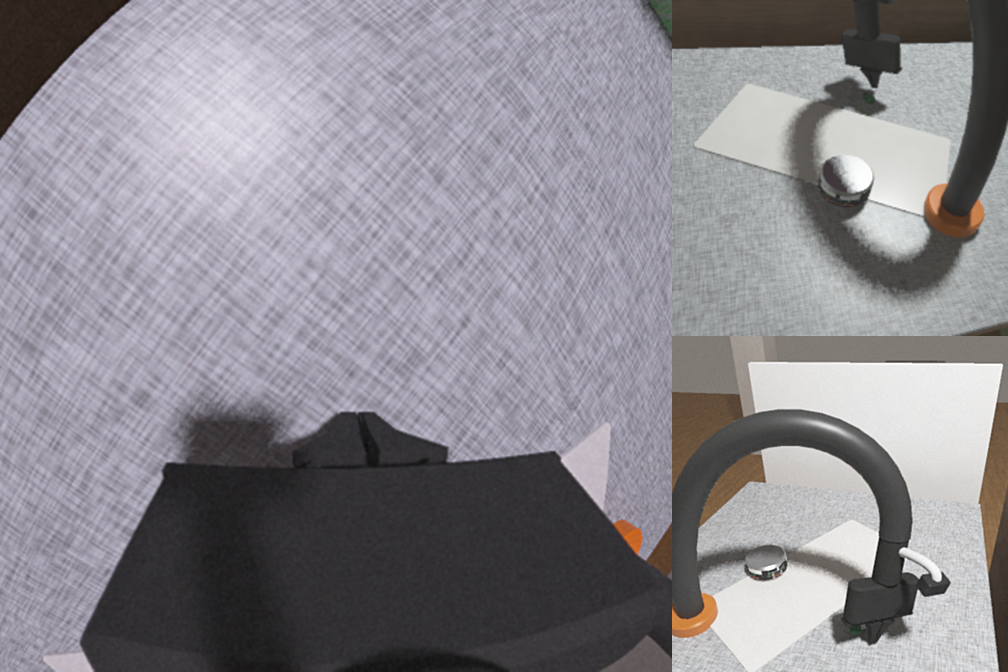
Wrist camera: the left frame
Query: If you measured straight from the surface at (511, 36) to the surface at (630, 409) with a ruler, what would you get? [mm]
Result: about 268 mm
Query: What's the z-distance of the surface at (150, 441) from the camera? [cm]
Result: about 14.4 cm
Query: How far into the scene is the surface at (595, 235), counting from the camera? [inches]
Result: about 7.7 in
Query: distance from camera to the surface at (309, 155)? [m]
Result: about 0.143 m
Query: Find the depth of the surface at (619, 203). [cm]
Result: about 19.9 cm
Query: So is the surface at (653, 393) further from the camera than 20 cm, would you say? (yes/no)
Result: yes
